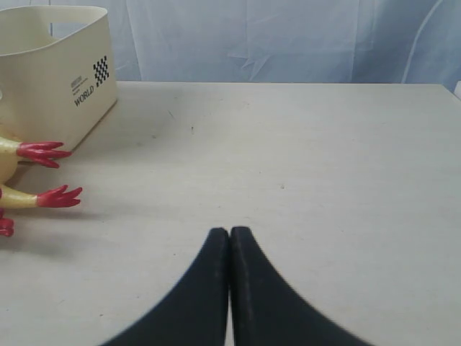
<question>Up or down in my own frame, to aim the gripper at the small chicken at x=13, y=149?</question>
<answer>down</answer>
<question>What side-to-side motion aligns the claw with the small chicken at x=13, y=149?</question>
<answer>20.6 centimeters to the left</answer>
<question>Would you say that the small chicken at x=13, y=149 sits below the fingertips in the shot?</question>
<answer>no</answer>
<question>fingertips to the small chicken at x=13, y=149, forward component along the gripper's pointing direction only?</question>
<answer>22.6 centimeters</answer>
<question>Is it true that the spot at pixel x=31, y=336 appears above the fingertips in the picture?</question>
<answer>no</answer>
